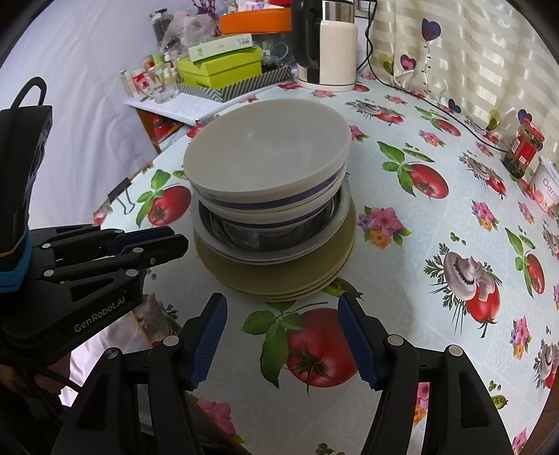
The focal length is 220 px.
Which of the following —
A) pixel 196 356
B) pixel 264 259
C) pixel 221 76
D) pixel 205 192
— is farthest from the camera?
pixel 221 76

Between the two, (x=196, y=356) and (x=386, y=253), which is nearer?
(x=196, y=356)

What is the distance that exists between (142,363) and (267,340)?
116mm

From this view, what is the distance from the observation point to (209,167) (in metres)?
0.132

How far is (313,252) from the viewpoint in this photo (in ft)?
0.543

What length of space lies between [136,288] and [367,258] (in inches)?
7.34

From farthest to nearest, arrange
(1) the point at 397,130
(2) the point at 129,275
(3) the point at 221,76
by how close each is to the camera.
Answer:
(3) the point at 221,76, (1) the point at 397,130, (2) the point at 129,275

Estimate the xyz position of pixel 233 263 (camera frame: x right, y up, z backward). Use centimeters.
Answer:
(-3.6, -2.8, -16.8)

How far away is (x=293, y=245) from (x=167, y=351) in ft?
0.329

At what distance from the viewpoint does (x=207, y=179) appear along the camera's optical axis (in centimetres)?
12.3

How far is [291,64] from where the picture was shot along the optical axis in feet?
1.768

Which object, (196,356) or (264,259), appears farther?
(264,259)

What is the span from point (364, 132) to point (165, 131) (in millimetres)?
879

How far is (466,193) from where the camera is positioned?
23.1 centimetres

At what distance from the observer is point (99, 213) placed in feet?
0.906

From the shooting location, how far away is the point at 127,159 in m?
0.880

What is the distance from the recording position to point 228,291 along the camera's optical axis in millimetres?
189

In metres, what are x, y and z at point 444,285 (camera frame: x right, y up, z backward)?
(0.165, -0.055, -0.167)

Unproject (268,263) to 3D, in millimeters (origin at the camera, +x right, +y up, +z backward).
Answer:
(-7, -23, -139)

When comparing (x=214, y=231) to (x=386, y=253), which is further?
(x=386, y=253)

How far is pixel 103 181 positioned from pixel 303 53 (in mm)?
1065

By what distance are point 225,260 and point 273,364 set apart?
0.092 metres

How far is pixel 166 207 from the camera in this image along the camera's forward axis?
258 mm
